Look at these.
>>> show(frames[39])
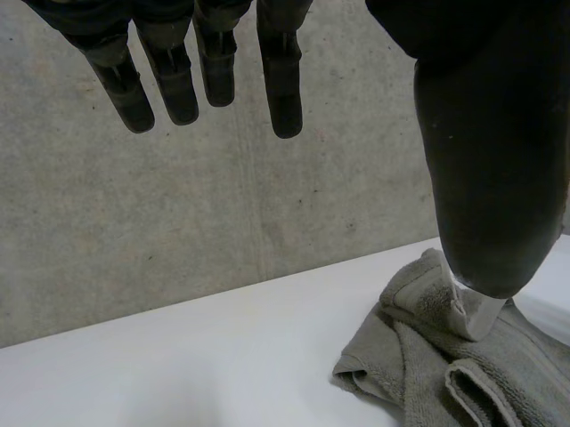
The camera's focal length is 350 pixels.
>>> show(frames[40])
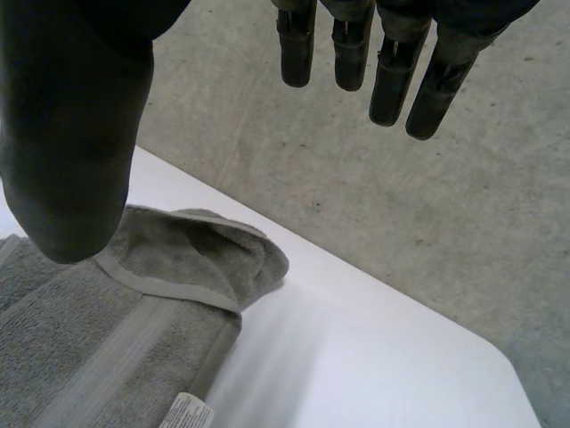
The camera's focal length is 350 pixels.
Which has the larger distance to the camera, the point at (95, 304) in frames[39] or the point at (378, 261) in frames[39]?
point at (378, 261) in frames[39]

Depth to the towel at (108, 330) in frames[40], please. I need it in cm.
29.3

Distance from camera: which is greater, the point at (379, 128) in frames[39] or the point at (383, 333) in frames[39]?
point at (379, 128) in frames[39]

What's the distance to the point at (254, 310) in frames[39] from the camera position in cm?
61.8

